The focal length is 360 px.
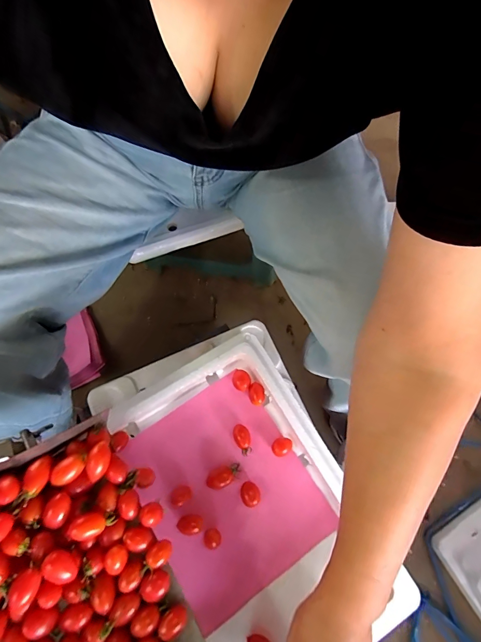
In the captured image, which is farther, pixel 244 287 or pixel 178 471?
pixel 244 287

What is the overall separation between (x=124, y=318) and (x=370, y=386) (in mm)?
617

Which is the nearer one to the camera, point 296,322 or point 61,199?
point 61,199

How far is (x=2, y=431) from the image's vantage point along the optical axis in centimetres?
51.4

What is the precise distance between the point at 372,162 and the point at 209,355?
0.29 meters

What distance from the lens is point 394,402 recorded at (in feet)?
0.84

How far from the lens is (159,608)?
32.9 centimetres

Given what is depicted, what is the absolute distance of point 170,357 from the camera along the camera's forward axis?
0.50m

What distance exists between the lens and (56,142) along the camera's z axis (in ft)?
1.29

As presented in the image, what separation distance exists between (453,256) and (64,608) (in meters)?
0.42

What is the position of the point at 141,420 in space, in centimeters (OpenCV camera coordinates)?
(-12.5, 12.7, 45.1)

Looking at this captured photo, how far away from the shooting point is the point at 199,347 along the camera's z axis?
50.4 centimetres

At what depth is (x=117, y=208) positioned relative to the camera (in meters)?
0.43

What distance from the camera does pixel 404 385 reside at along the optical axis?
25.0 cm

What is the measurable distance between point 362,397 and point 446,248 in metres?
0.13

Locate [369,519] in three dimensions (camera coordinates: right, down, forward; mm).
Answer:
(99, 152, 272)

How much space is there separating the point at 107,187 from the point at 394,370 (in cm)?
36.6

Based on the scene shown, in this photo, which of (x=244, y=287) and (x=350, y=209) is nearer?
(x=350, y=209)

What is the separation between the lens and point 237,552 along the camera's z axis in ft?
1.37

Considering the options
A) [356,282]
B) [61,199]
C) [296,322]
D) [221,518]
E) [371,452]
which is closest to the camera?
[371,452]

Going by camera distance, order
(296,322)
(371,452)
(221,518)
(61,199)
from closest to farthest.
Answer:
(371,452), (61,199), (221,518), (296,322)

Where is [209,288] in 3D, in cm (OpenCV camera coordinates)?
(-7.0, -7.3, 80.4)

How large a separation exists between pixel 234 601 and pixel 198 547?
67 millimetres
